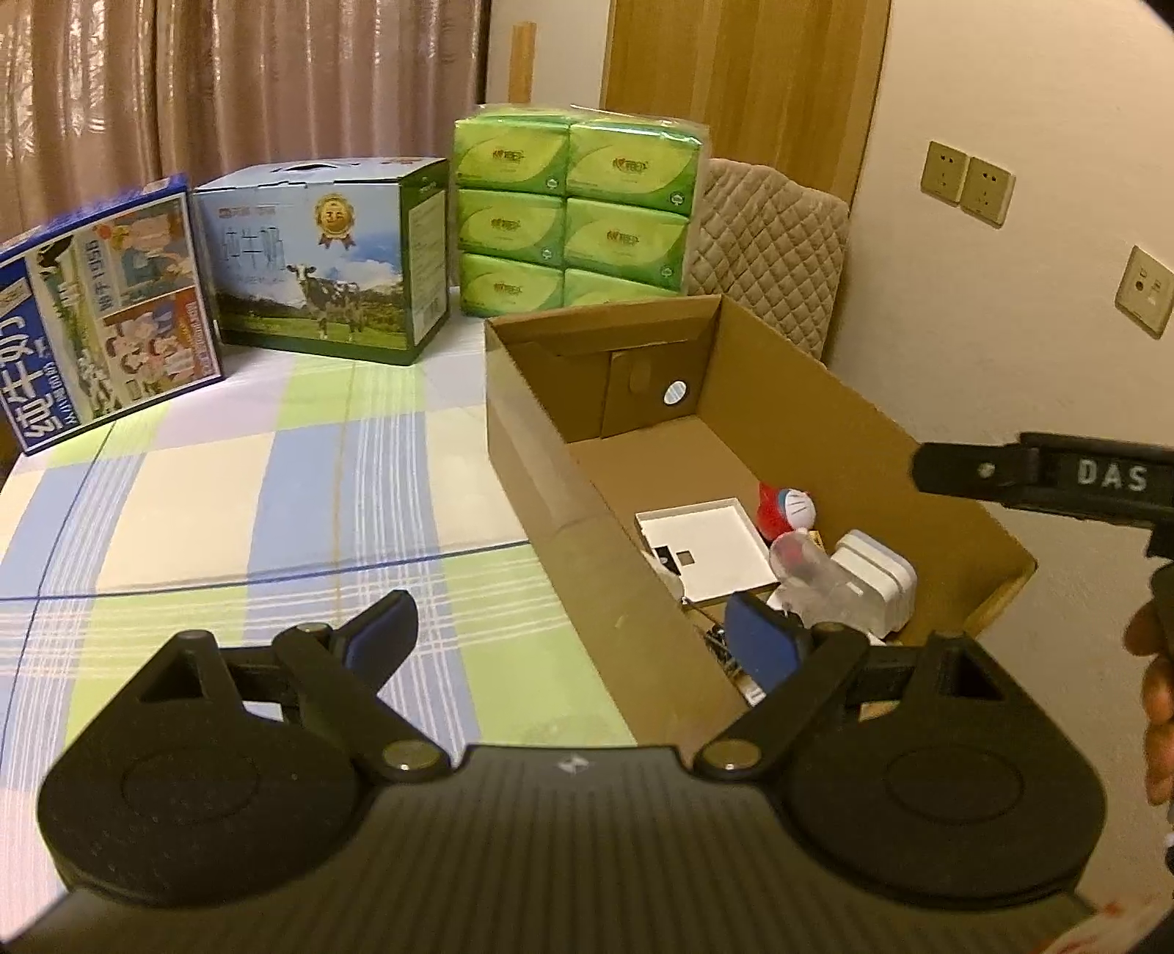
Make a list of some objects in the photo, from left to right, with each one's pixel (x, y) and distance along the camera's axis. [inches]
1. green tissue pack: [491, 287]; 23.9 in
2. green tissue pack: [501, 148]; 19.6 in
3. green tissue pack: [523, 227]; 21.7 in
4. green tissue pack: [581, 288]; 22.6 in
5. brown cardboard box: [599, 417]; 18.3 in
6. green tissue pack: [644, 246]; 20.6 in
7. green tissue pack: [651, 164]; 18.5 in
8. white square plastic tray: [717, 552]; 15.2 in
9. quilted beige chair: [774, 244]; 29.5 in
10. red and white toy: [779, 512]; 14.6 in
11. wooden door: [789, 86]; 25.1 in
12. clear plastic cup: [814, 587]; 13.1 in
13. white plastic container: [885, 570]; 11.6 in
14. wall power socket: [945, 167]; 23.8 in
15. wall power socket: [987, 188]; 21.5 in

